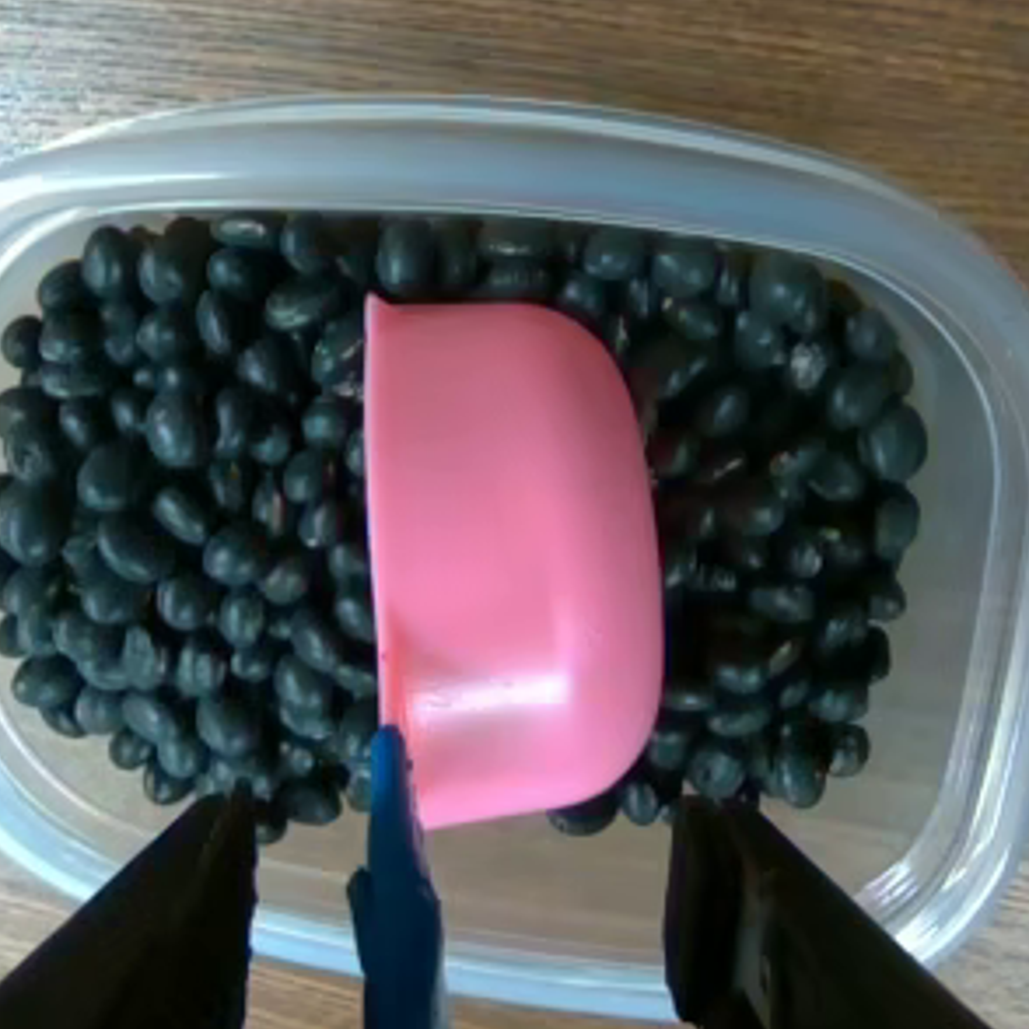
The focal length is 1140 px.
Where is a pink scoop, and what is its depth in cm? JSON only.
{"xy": [509, 502], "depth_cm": 13.6}
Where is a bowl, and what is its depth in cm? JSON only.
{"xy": [915, 834], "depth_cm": 15.2}
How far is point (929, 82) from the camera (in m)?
0.19
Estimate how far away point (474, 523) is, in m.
0.14
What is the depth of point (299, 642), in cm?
16.8
